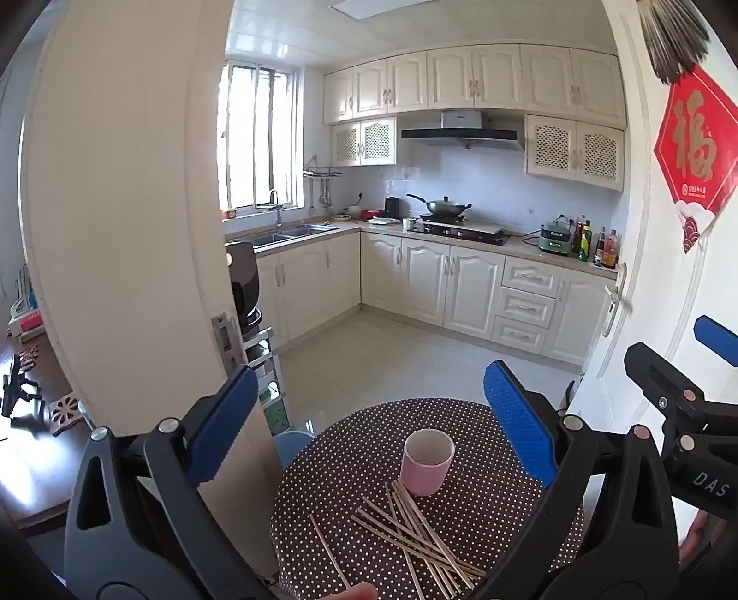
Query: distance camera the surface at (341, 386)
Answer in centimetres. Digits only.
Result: 157.9
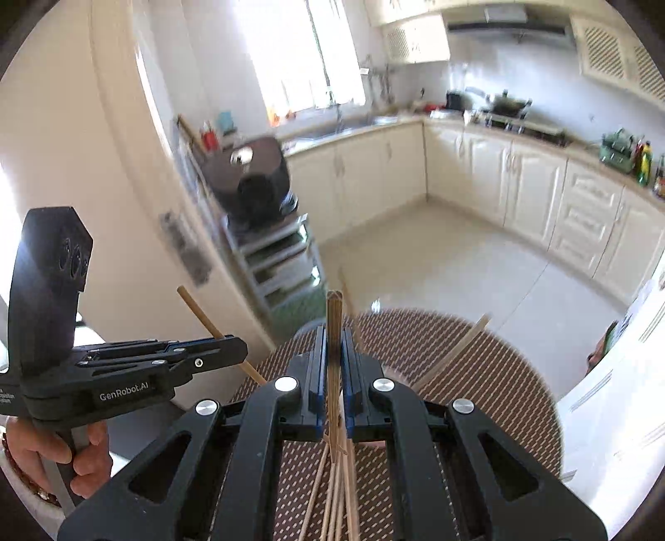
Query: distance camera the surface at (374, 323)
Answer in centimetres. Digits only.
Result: 45.9
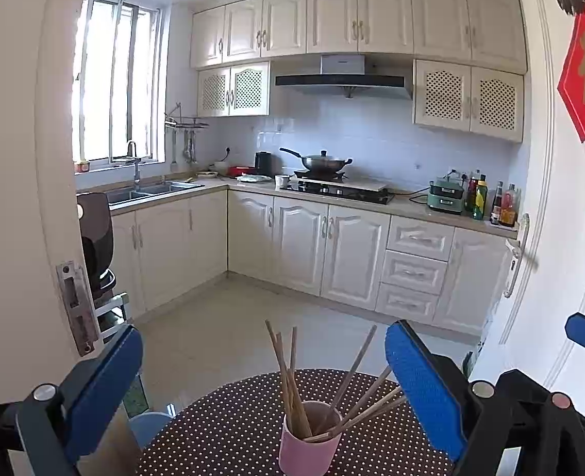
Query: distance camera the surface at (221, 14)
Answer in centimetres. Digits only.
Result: 203.2
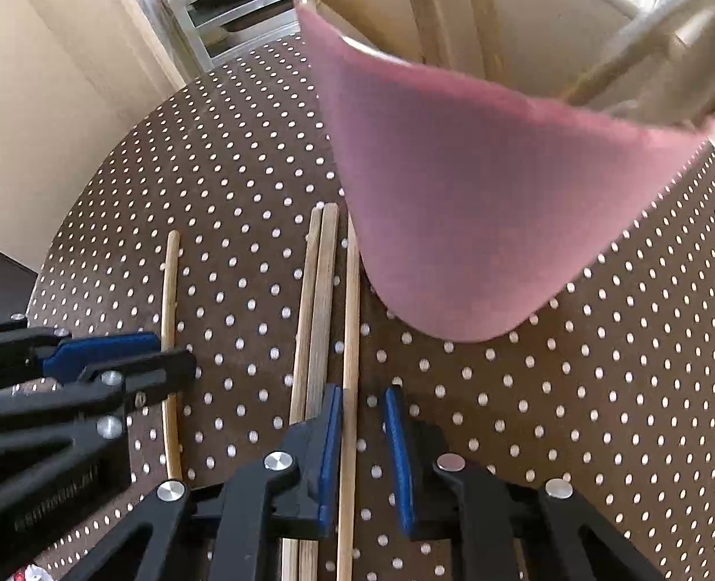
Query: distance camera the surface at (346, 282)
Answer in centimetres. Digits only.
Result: 13.1
